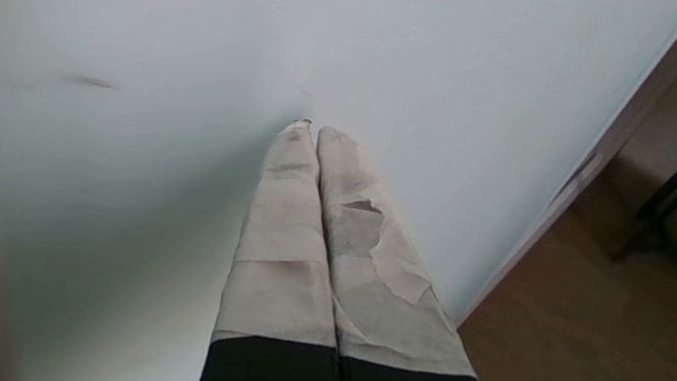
**Question:** Work out how far pixel <515, 330> is from pixel <629, 340>.
A: 0.24 m
B: 0.46 m
**Answer:** A

**Question:** Work out how far pixel <628, 180> is from pixel <521, 315>.
A: 0.36 m
B: 0.56 m
**Answer:** B

**Question:** Work out how far pixel <649, 213> is from pixel <503, 357>.
A: 1.20 m
B: 0.82 m
C: 0.56 m
D: 1.74 m
**Answer:** C

**Question:** Does pixel <628, 180> or pixel <503, 357> sit farther from the camera?
A: pixel <628, 180>
B: pixel <503, 357>
**Answer:** A

**Question:** What is the depth value of pixel <521, 315>?
A: 1.88 m
B: 0.92 m
C: 0.64 m
D: 1.31 m
**Answer:** D

**Question:** Find the depth of pixel <649, 213>.
A: 1.50 m
B: 0.73 m
**Answer:** A

**Question:** Camera-to-pixel <629, 340> range?
A: 5.70 m
B: 11.83 m
C: 1.32 m
D: 2.75 m
**Answer:** C

**Question:** What's the range from the camera to pixel <667, 344>?
A: 2.71 m
B: 5.50 m
C: 1.34 m
**Answer:** C

